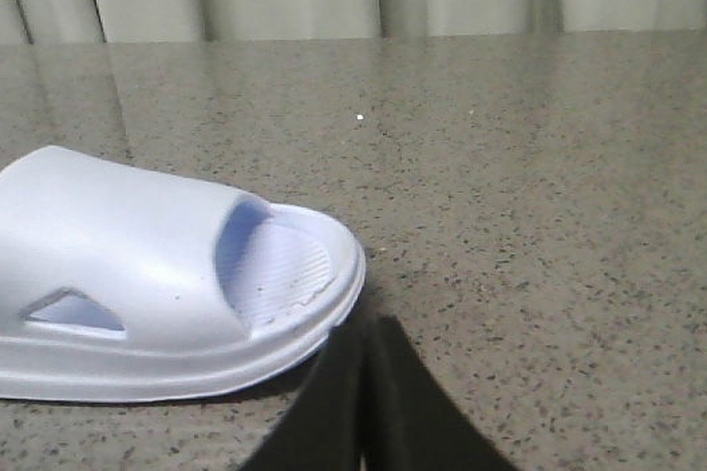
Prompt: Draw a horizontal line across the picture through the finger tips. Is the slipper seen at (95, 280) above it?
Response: yes

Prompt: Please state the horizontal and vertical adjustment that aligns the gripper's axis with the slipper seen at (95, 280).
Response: left by 8.1 centimetres and down by 2.4 centimetres

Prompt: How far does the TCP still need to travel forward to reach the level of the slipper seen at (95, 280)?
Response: approximately 7.9 centimetres

